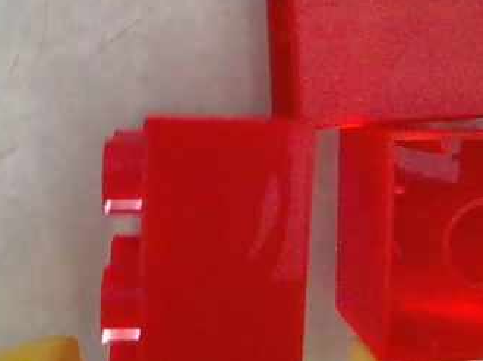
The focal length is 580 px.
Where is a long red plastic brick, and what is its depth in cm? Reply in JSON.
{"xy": [211, 309], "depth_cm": 6.5}
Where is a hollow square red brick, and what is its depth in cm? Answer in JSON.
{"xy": [467, 243], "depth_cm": 7.8}
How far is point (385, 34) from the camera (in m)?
0.080
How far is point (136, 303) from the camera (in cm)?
6.6
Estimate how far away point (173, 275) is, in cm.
6.4
